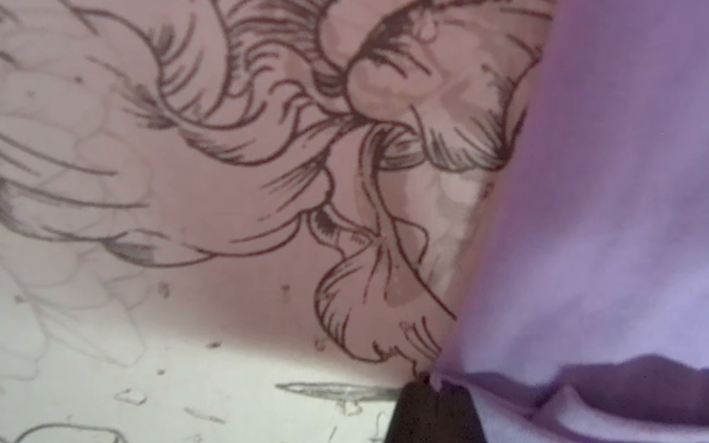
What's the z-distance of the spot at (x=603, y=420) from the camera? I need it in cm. Approximately 9.7 centimetres.
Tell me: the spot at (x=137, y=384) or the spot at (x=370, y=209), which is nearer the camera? the spot at (x=370, y=209)
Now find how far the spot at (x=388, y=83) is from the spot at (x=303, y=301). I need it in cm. ~4.1 centimetres
